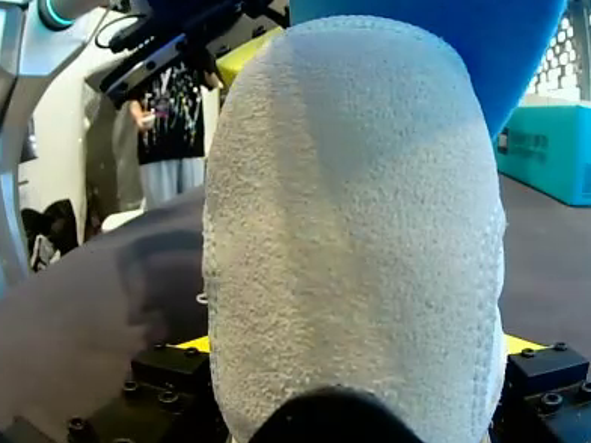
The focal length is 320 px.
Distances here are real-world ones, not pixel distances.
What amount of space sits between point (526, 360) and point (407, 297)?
50 millimetres

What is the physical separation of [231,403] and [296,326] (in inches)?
1.03

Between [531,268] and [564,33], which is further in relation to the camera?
[564,33]

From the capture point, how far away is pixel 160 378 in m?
0.07

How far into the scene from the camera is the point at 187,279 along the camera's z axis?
0.24 meters

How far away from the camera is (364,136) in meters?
0.06

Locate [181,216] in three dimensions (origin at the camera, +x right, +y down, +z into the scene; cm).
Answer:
(-16.6, -0.7, 43.9)

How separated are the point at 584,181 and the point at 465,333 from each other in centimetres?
42.6

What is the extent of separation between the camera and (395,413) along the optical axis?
0.151ft

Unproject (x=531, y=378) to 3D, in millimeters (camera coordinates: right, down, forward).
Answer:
(55, 40, 54)

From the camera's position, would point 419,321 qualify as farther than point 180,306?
No

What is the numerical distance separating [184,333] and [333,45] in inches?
6.76

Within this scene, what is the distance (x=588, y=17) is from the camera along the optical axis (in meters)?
2.86

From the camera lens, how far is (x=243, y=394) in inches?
2.28

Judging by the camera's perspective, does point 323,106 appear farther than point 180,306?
No

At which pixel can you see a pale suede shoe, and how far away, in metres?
(349, 222), 0.055 metres

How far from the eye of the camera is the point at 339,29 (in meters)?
0.06

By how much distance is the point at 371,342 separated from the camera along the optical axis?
0.165 feet
